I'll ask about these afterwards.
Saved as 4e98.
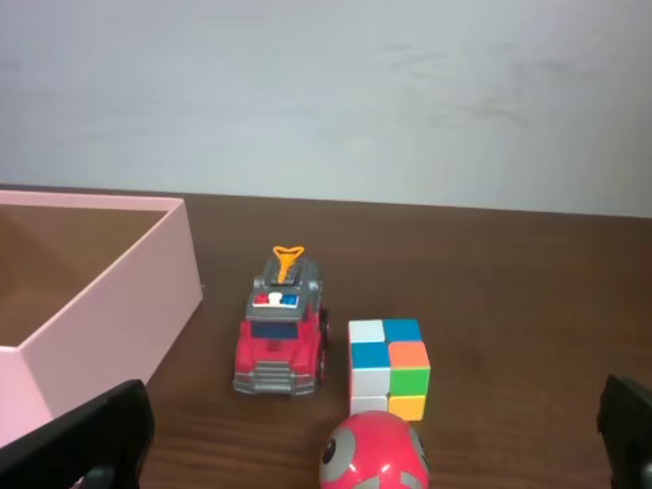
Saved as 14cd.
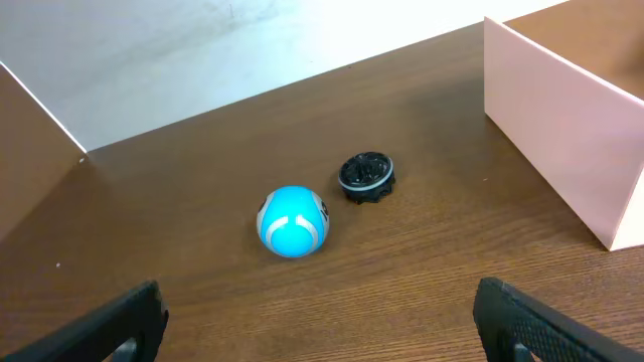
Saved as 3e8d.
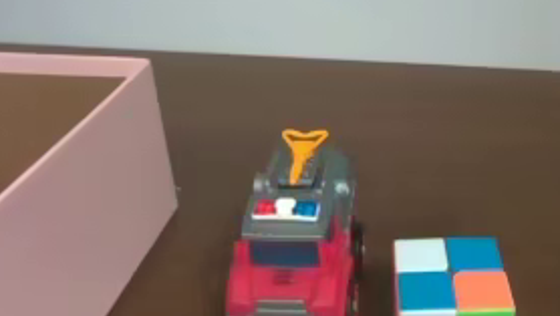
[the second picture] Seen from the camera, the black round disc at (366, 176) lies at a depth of 304 millimetres.
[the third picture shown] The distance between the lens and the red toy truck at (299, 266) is 312 millimetres.
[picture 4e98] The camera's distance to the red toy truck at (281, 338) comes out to 308 millimetres.
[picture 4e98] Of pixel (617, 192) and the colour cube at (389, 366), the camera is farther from pixel (617, 192).
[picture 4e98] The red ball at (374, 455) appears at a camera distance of 217 millimetres.
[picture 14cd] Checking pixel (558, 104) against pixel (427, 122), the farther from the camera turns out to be pixel (427, 122).
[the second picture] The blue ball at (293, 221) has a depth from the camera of 250 millimetres.
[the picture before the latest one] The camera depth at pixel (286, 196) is 258 millimetres.
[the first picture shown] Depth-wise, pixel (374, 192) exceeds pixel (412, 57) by 93 millimetres.
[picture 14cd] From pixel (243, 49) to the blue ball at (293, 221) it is 409 millimetres.
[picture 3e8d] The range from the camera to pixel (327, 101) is 559 millimetres.
